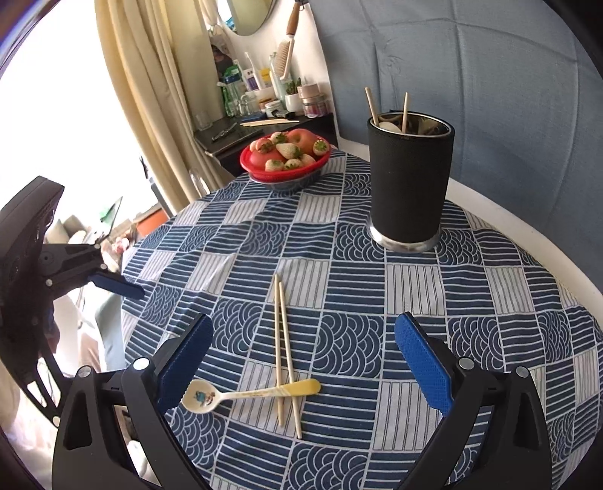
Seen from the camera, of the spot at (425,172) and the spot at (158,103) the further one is the spot at (158,103).
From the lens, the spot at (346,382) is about 7.8 inches away.
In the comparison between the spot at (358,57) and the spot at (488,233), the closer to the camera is the spot at (488,233).
